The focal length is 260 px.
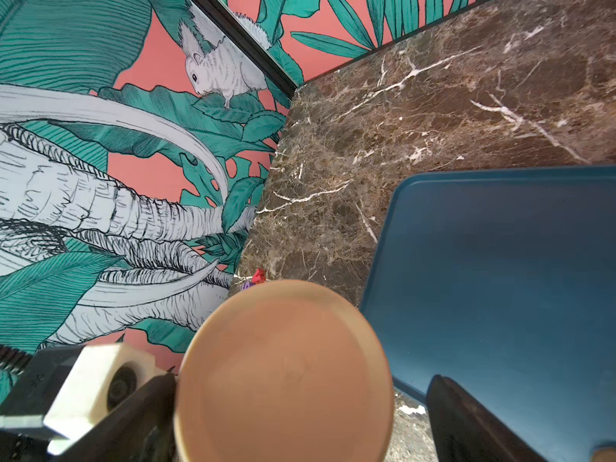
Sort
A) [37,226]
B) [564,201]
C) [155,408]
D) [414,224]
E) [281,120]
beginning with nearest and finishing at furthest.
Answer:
[155,408] < [564,201] < [414,224] < [37,226] < [281,120]

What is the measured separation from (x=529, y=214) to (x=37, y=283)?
0.74 metres

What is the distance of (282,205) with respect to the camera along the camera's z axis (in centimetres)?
59.9

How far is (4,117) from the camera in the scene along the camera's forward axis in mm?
400

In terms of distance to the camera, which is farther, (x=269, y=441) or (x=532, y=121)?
(x=532, y=121)

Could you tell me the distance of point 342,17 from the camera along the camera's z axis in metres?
0.55

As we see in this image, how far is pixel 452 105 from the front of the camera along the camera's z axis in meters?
0.40

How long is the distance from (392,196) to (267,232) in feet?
1.01

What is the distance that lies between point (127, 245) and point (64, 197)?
5.07 inches

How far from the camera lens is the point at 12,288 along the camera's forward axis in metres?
0.41

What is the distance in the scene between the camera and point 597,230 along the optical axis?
9.93 inches

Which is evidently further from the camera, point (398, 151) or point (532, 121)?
point (398, 151)

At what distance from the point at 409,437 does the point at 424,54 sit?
0.55 metres

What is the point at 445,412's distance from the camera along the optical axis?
8.2 cm

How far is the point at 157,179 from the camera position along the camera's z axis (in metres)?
0.56

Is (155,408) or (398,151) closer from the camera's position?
(155,408)

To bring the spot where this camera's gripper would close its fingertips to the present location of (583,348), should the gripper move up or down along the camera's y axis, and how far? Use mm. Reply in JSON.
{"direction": "down", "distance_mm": 44}

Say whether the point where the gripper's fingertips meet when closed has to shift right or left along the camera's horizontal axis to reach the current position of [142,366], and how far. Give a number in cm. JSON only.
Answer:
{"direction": "left", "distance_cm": 7.8}

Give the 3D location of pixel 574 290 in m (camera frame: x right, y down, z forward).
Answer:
(0.251, 0.052, 0.248)

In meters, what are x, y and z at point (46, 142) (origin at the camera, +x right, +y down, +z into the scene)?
(-0.451, -0.142, 0.435)

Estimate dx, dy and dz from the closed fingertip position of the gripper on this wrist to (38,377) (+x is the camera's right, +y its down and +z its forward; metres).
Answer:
(-0.113, 0.005, 0.011)

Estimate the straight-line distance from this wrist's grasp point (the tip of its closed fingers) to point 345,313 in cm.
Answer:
3.0

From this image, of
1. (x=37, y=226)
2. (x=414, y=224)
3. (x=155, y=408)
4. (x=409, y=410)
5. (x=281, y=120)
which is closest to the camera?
(x=155, y=408)

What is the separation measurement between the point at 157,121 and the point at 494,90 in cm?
60.9

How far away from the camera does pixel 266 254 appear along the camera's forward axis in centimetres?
58.2

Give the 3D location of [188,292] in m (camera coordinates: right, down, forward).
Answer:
(-0.292, 0.140, 0.622)

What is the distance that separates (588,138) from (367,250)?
26.9 centimetres
